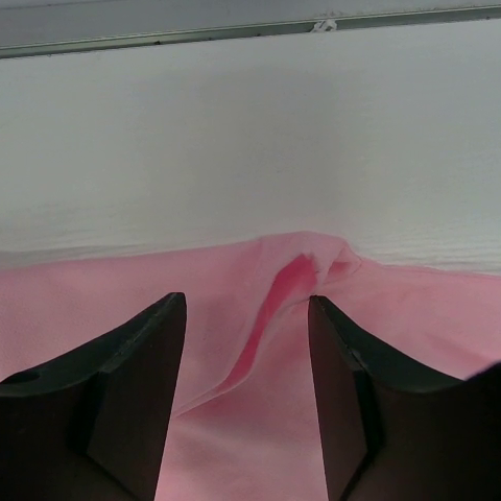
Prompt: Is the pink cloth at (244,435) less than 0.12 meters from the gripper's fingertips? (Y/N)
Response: Y

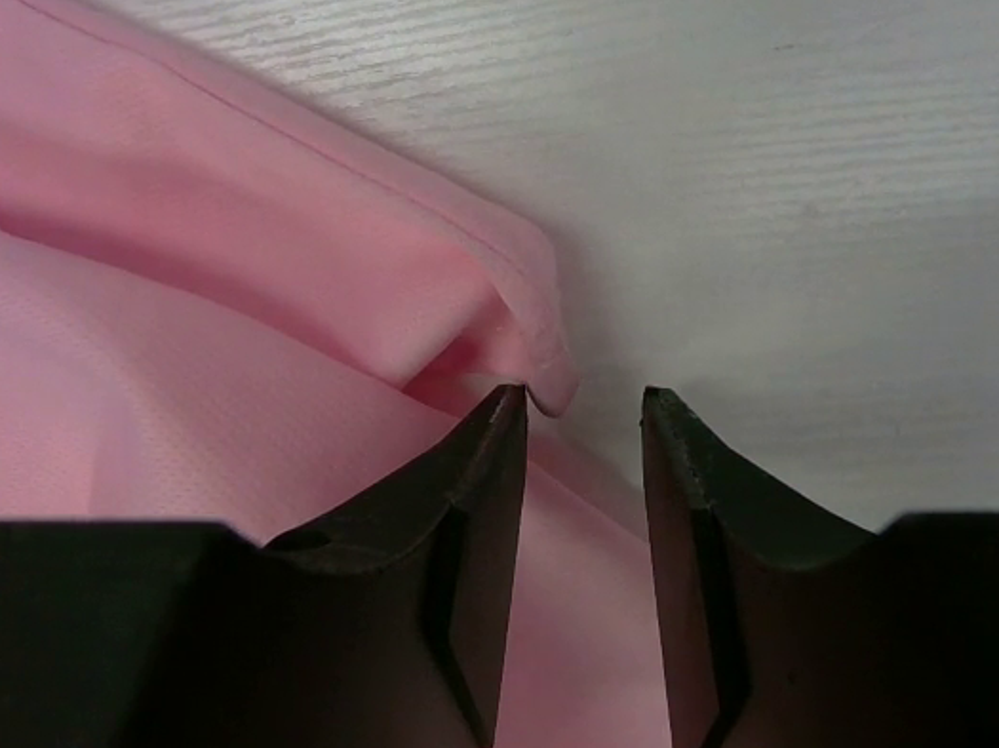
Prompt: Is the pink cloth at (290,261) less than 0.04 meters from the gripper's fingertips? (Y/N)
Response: N

